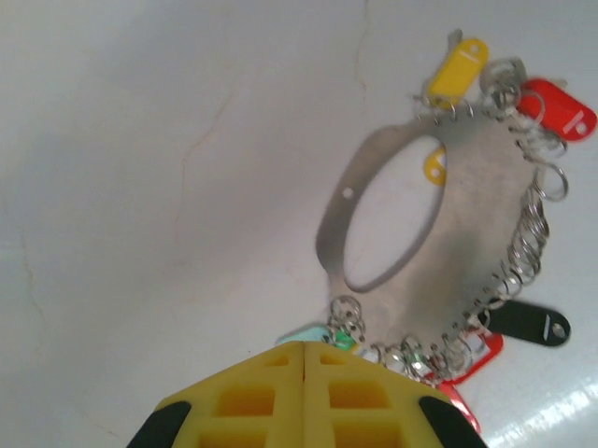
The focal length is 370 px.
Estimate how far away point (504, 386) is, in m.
0.226
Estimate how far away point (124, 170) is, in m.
0.331
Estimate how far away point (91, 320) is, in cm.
34.1
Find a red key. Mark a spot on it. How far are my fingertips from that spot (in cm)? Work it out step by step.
Where the fingertips would meet: at (305, 360), depth ~ 9.4 cm
Red key: at (570, 119), depth ~ 21.6 cm
Ahead = object depth - fingertip depth = 21.6 - 9.4 = 12.2 cm
Right of the fingertips ~ 16.0 cm
Down from the fingertips ~ -9.7 cm
Distance = sqrt(ahead**2 + right**2 + down**2) = sqrt(12.2**2 + 16.0**2 + (-9.7)**2) = 22.3 cm
